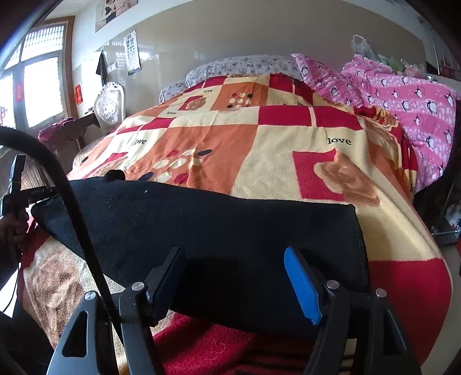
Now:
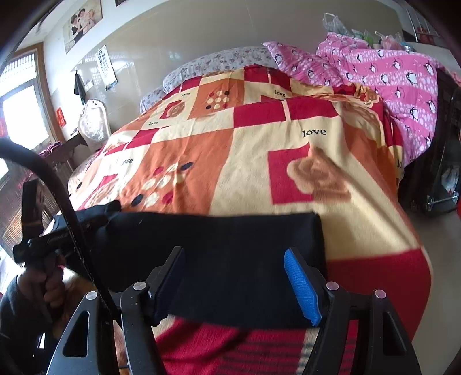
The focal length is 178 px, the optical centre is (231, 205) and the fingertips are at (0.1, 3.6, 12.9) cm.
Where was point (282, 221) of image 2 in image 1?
[318, 210]
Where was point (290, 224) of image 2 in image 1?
[328, 214]
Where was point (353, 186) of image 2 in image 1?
[382, 193]
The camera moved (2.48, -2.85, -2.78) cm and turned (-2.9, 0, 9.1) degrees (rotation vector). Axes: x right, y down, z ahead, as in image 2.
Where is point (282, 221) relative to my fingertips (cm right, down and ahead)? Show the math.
Match in image 1: (318, 210)
Lens distortion: too large to triangulate
Depth by eye ≈ 16.4 cm
Right of the camera ≈ 4.8 cm
Down from the camera ≈ 1.6 cm
Offset = (right, down, depth) − fingertips = (4.8, 1.6, 16.4) − (0.1, 3.6, 12.9) = (4.7, -2.0, 3.5) cm
Would the fingertips close on that exact spot? no
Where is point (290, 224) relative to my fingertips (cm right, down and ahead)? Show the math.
Match in image 1: (328, 214)
Lens distortion: too large to triangulate
Depth by eye ≈ 15.8 cm
Right of the camera ≈ 5.4 cm
Down from the camera ≈ 1.8 cm
Offset = (right, down, depth) − fingertips = (5.4, 1.8, 15.8) − (0.1, 3.6, 12.9) = (5.3, -1.8, 2.9) cm
Would the fingertips close on that exact spot? no
